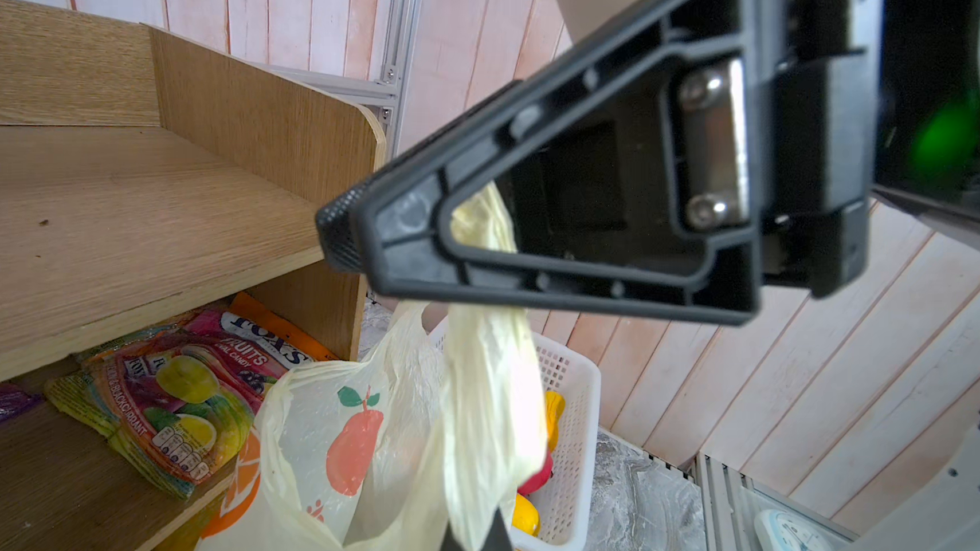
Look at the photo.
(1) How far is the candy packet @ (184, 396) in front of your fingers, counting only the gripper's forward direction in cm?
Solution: 15.8 centimetres.
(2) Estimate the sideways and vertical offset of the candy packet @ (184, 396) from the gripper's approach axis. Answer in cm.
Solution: Left 20.4 centimetres and down 9.5 centimetres.
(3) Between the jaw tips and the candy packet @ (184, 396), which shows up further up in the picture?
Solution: The candy packet @ (184, 396).
